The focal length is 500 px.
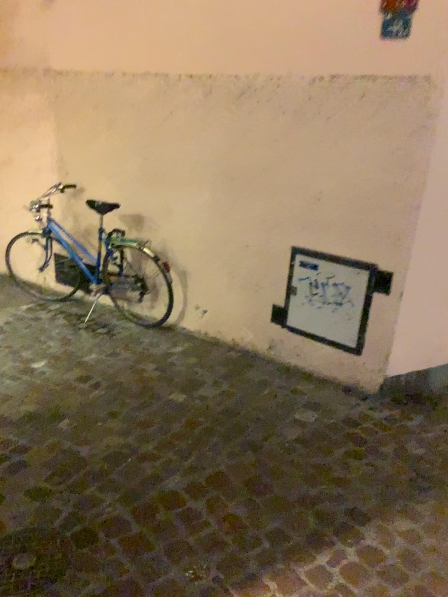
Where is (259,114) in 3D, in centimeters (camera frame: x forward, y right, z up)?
(295, 21, 106)

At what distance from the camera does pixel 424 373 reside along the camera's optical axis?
2844 mm

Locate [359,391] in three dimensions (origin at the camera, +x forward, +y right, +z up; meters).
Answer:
(2.83, 0.78, -0.57)

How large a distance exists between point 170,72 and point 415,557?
3.06m

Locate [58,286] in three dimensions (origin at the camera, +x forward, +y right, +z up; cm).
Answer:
(461, -153, 5)

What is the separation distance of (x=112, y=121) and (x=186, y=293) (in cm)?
144

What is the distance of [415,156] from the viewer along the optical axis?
8.00ft

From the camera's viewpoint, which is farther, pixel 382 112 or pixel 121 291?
pixel 121 291

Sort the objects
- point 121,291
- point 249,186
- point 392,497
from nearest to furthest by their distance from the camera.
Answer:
point 392,497 → point 249,186 → point 121,291

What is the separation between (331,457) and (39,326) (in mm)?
2395

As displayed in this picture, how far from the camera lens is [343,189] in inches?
107

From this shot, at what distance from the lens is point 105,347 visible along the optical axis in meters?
3.33

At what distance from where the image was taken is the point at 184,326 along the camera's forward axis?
146 inches

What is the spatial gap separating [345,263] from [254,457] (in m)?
1.21

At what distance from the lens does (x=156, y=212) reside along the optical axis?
368 cm

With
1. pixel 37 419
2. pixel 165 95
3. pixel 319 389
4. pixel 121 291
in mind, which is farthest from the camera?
pixel 121 291

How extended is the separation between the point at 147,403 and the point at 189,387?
29 cm

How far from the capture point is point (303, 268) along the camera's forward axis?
2973 mm

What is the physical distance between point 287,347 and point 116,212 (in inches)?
69.2

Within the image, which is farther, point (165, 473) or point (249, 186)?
point (249, 186)

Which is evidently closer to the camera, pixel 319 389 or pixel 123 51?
pixel 319 389

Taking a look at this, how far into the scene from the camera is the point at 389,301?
105 inches

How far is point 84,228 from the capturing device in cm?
404
